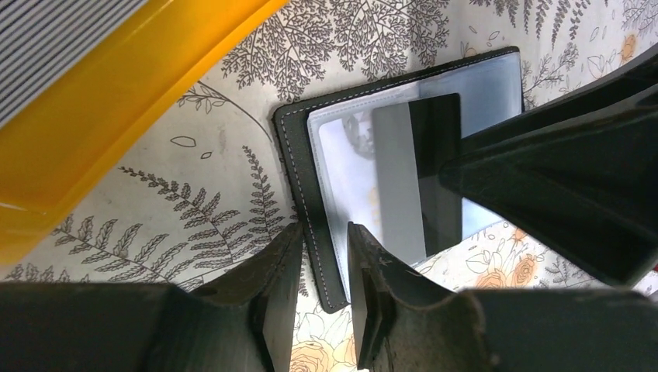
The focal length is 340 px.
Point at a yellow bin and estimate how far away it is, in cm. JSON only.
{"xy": [67, 137], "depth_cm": 7.4}
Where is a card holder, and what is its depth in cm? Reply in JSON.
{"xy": [327, 108], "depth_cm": 14.2}
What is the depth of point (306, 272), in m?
0.158
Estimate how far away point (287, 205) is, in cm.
14.8
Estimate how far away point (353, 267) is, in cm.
11.9
